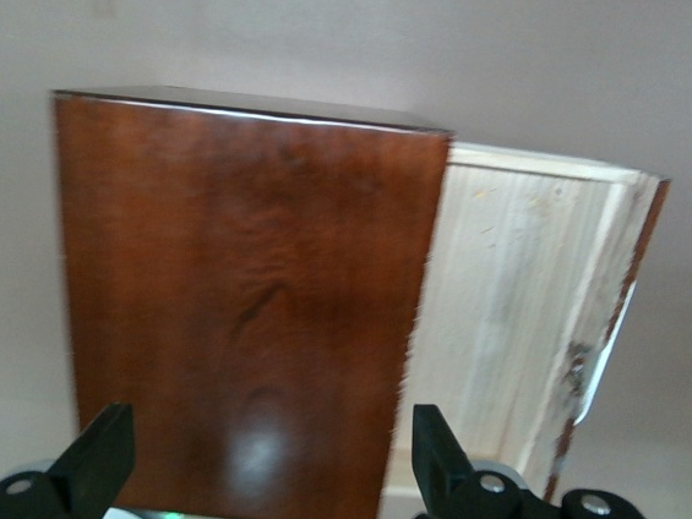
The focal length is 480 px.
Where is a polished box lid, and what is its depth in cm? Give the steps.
Location: (239, 311)
Opposite edges: (66, 290), (412, 328)
Size in the image = sqrt((412 - 66)^2 + (328 - 290)^2) = 348 px
Actual size ≈ 25.2 cm
Distance from the camera = focal length * actual size / size in the image = 480 * 25.2 / 348 = 34.8 cm
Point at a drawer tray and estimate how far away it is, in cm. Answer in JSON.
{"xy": [521, 298], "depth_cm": 43.1}
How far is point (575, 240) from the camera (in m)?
0.399
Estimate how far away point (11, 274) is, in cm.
57.4
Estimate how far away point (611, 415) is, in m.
0.607
